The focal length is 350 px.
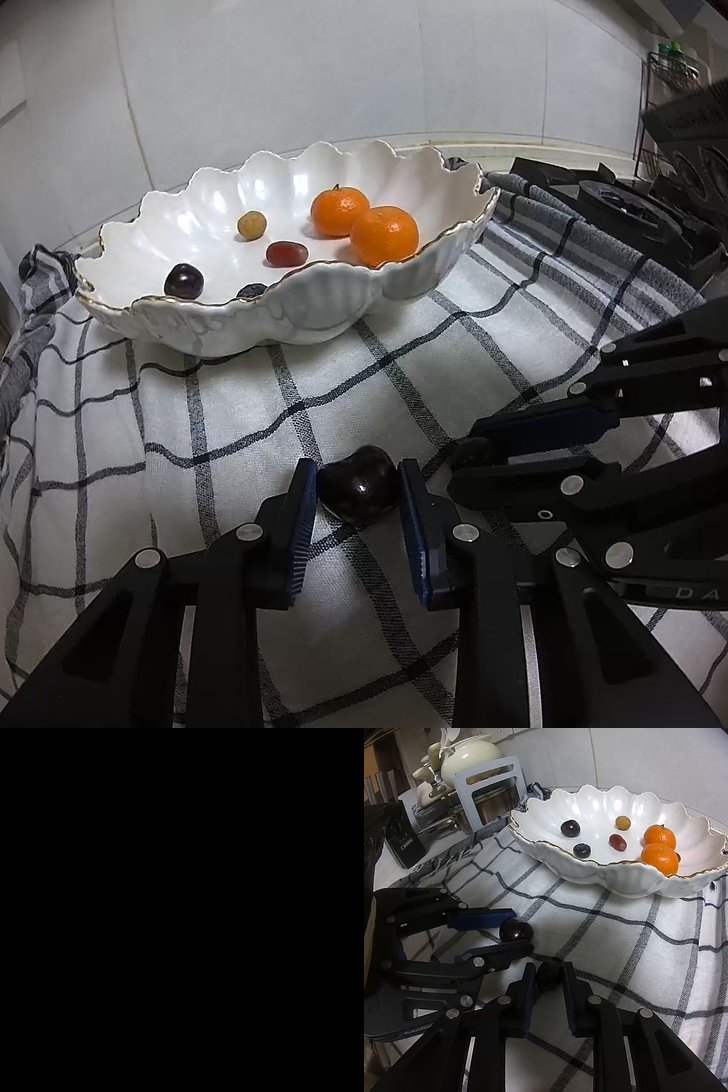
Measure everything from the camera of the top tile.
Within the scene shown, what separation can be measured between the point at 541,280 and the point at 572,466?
0.573 ft

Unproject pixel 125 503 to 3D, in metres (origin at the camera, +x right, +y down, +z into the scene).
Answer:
(-0.113, 0.065, 0.125)

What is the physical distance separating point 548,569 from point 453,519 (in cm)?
3.1

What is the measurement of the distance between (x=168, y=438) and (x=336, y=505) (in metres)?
0.092

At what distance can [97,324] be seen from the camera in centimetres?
23.3

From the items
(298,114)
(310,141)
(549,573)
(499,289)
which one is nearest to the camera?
(549,573)

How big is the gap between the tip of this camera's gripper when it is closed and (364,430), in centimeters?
2.3

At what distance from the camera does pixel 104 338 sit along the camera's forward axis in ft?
0.714

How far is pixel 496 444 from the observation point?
0.125 metres

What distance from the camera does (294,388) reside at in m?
0.166

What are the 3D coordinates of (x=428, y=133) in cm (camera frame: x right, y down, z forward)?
(8.6, -30.8, 37.8)

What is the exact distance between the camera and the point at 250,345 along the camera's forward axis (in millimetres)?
156

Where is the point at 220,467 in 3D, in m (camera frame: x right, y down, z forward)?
(-0.064, 0.045, 0.139)

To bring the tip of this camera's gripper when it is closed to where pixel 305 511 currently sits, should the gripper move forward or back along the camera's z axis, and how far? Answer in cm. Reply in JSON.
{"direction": "back", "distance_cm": 3.6}

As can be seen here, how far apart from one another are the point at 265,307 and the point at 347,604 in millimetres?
110

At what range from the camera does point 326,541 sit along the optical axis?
0.115 metres

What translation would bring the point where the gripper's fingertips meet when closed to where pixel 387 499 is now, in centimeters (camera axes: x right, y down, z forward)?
(1.1, 0.6, -1.7)

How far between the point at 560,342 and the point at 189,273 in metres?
0.241

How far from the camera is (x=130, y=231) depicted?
216 millimetres

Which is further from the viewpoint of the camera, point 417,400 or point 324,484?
point 417,400

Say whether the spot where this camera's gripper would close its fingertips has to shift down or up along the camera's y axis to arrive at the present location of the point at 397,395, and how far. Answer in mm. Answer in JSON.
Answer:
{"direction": "up", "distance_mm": 26}

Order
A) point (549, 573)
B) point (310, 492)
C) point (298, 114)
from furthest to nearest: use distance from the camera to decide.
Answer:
point (298, 114) → point (310, 492) → point (549, 573)

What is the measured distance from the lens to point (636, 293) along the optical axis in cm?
18.2

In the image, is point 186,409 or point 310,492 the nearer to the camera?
point 310,492

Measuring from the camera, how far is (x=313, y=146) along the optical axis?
301 millimetres

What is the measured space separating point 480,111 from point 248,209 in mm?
362

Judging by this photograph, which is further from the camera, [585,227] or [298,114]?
[298,114]
